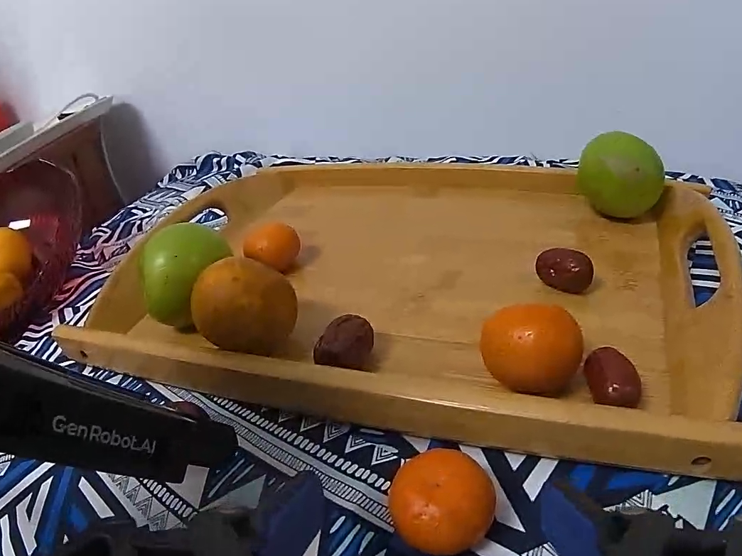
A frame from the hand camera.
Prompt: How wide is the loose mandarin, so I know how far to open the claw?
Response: 3.5cm

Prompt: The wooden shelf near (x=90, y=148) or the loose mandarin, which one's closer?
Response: the loose mandarin

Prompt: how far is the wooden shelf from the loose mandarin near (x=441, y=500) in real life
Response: 70.3cm

